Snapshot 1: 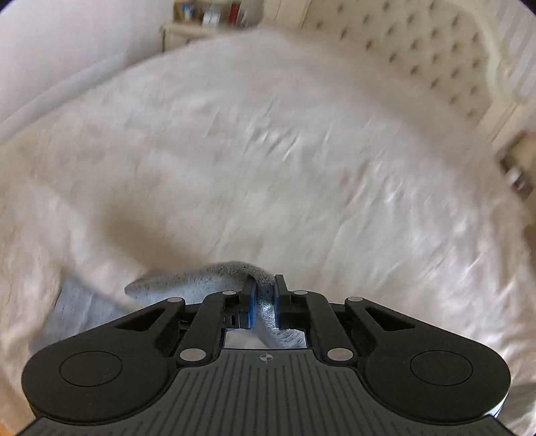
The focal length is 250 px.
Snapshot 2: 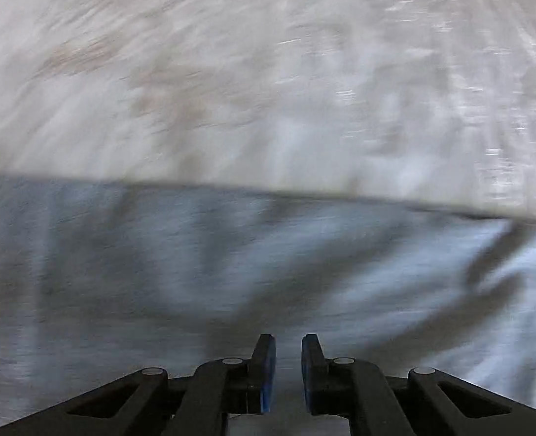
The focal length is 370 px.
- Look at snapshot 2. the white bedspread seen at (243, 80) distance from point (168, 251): 11.7cm
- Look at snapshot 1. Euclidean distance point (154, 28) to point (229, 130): 132.5cm
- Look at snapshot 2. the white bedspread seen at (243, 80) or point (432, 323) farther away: the white bedspread seen at (243, 80)
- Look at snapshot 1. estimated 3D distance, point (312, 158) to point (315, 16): 116.7cm
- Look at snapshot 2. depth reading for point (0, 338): 13.2cm
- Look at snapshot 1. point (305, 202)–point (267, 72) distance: 48.2cm
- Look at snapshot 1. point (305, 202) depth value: 41.2cm
